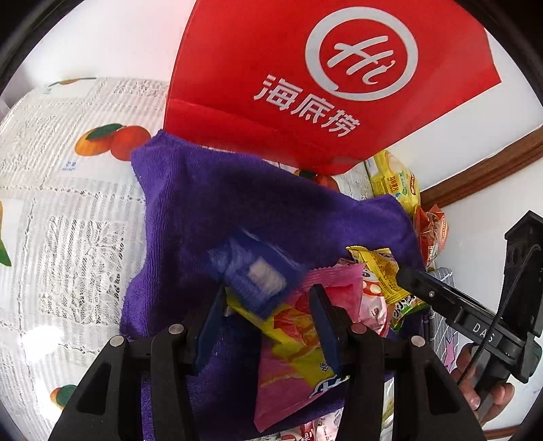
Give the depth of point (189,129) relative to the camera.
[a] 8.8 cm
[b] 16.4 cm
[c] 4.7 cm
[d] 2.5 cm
b
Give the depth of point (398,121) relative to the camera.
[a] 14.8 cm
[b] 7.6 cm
a
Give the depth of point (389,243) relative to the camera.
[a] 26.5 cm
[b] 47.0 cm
a
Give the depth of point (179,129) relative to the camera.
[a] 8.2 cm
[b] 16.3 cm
b
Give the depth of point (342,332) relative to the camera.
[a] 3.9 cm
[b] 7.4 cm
b
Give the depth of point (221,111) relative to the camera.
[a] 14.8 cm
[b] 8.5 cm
a
